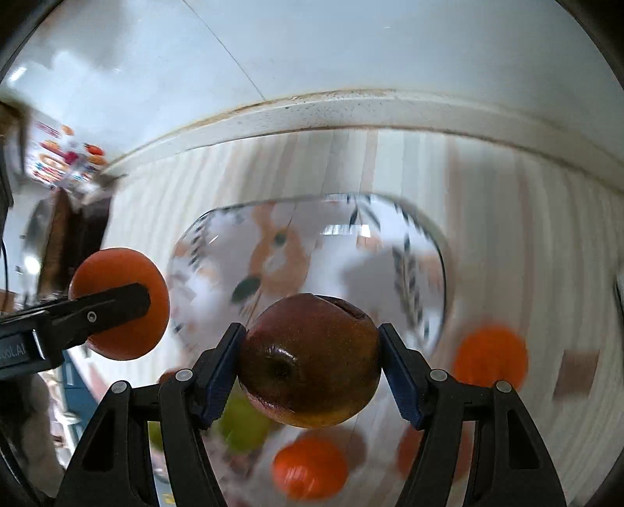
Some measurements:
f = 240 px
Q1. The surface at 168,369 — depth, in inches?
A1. The surface at 168,369 sits about 10.0 inches away.

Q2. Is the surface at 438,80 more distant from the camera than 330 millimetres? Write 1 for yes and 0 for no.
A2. 0

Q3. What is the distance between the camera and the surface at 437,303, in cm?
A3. The depth is 15.1 centimetres.

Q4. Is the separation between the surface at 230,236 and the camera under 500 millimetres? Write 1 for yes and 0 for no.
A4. 1

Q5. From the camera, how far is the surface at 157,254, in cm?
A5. It's 30.4 centimetres away.

